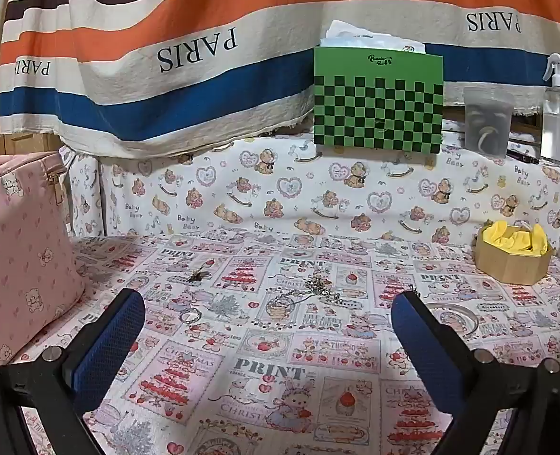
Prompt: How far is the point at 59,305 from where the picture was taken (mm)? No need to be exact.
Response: approx. 231 mm

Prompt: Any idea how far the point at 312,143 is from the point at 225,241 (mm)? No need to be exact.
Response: approx. 188 mm

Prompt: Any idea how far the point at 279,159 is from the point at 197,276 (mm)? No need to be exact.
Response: approx. 198 mm

